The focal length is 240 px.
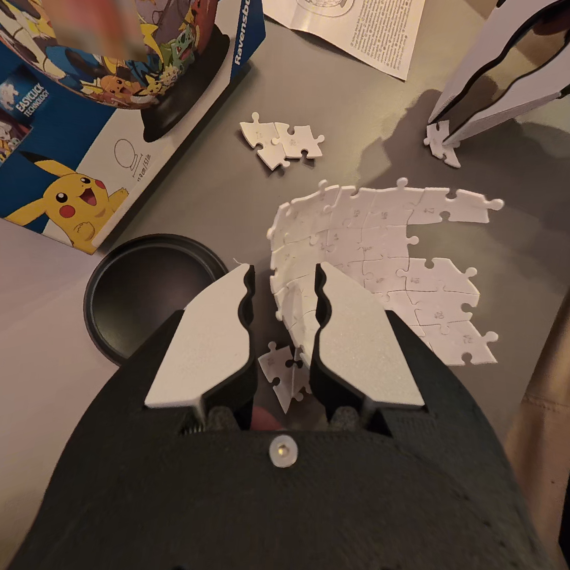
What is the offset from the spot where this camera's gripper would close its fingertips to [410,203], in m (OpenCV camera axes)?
(0.074, -0.038, -0.001)

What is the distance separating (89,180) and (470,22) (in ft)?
1.134

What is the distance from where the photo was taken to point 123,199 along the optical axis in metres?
0.138

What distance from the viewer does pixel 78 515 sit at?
44 mm

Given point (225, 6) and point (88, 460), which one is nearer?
point (88, 460)

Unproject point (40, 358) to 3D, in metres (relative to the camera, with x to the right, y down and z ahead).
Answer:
(-0.146, 0.044, 0.142)

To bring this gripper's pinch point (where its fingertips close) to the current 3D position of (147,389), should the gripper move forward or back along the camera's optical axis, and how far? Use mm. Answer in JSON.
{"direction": "back", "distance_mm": 78}

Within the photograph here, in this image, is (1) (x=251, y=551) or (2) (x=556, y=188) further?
(2) (x=556, y=188)

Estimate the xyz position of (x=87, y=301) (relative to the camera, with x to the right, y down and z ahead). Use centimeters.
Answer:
(-11.7, 1.0, 14.1)

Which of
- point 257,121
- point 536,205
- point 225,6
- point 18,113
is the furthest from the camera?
point 536,205

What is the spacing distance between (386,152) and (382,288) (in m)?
0.115

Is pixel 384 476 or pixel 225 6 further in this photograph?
pixel 225 6

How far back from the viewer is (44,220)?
110mm

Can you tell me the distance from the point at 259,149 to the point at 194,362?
16.3 cm

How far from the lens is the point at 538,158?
221mm

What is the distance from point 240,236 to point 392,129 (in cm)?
15.6

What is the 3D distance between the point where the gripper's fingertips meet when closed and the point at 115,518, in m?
0.117

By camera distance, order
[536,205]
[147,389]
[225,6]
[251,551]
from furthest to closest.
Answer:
[536,205]
[225,6]
[147,389]
[251,551]

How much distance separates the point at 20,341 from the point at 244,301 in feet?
0.488

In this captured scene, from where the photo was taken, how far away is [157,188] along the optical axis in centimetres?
16.2

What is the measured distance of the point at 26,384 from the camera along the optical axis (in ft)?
0.459

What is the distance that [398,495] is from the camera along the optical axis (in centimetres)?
4.3

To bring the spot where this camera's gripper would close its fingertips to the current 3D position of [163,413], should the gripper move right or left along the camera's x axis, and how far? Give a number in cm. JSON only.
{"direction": "left", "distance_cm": 3.0}

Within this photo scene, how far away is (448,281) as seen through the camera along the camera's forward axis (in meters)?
0.150

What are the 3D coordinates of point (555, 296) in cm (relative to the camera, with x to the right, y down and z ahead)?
(23.9, 1.0, 21.1)

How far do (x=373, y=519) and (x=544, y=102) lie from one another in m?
0.248

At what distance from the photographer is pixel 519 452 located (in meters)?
0.198
